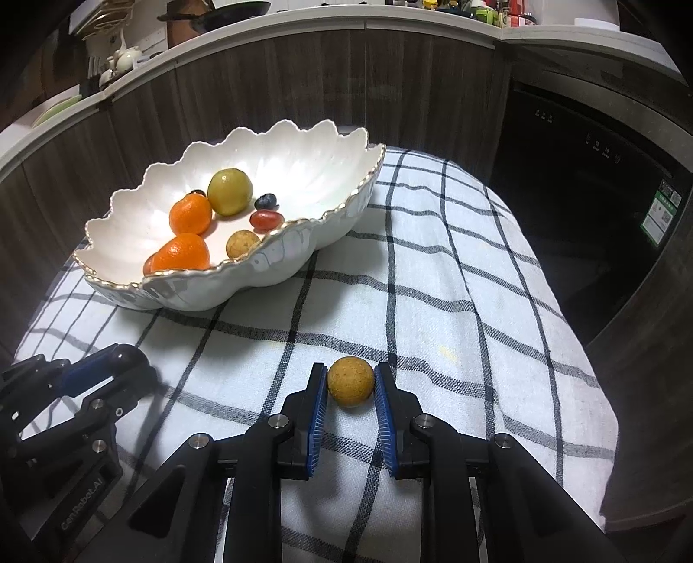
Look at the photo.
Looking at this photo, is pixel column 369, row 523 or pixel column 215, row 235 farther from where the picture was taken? pixel column 215, row 235
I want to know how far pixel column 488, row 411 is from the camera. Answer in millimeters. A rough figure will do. 106
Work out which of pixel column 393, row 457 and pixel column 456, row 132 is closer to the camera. pixel column 393, row 457
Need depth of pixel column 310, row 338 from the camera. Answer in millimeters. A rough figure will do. 153
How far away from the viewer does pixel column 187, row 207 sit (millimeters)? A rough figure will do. 194
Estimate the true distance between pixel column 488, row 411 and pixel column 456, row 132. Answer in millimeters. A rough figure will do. 793
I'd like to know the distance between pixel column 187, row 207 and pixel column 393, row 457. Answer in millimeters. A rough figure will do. 237
